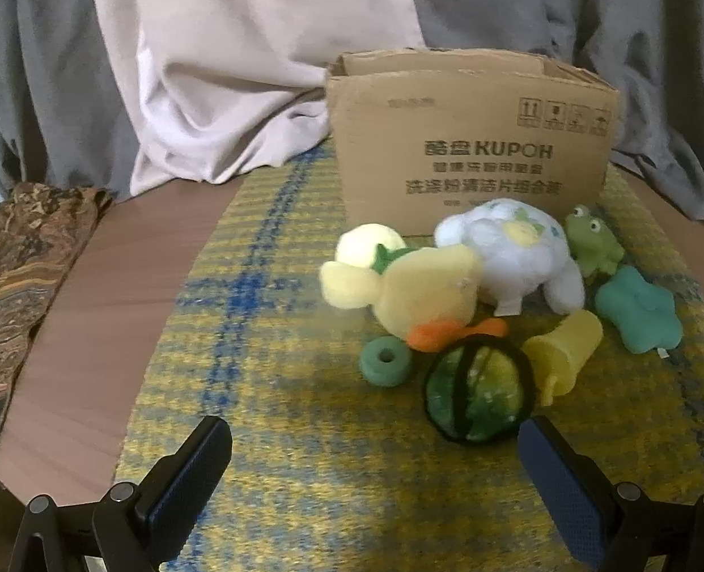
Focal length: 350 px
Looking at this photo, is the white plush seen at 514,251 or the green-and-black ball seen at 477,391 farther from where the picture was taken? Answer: the white plush
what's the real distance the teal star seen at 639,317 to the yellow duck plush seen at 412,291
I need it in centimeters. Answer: 17.5 centimeters
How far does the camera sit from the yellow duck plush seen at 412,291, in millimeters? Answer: 196 millimeters
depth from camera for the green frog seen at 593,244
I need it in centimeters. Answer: 21.3 centimeters
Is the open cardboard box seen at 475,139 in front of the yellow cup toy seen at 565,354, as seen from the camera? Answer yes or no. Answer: no
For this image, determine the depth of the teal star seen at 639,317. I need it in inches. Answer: 7.5 inches
